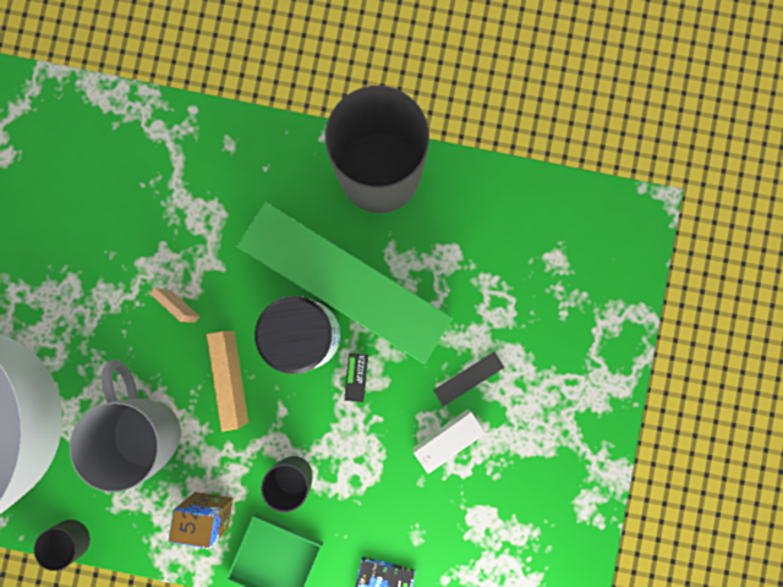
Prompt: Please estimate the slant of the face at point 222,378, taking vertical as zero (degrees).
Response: 90 degrees

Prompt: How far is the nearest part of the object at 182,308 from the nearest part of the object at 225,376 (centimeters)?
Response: 2.8 centimeters

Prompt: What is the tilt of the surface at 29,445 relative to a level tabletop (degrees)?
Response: 86 degrees

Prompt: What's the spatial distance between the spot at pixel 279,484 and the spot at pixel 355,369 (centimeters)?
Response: 15.0 centimeters

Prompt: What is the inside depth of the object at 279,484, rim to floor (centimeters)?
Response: 6.2 centimeters

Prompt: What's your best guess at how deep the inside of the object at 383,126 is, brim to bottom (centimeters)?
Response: 14.1 centimeters

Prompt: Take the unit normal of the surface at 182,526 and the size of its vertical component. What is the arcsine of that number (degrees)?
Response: 90 degrees

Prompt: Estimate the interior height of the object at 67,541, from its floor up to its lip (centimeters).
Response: 3.1 centimeters

